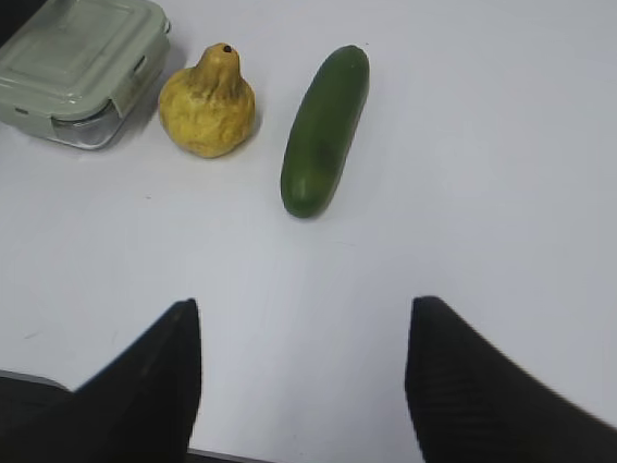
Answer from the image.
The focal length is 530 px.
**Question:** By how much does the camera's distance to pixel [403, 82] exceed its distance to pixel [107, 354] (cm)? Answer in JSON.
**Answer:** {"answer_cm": 14.9}

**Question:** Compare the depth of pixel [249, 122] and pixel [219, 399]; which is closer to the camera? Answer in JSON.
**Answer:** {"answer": "pixel [219, 399]"}

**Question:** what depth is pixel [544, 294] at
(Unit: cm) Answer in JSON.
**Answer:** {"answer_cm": 36.4}

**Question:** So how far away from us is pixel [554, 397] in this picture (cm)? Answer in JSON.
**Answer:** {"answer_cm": 8.1}

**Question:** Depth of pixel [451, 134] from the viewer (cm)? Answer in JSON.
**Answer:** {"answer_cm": 44.6}

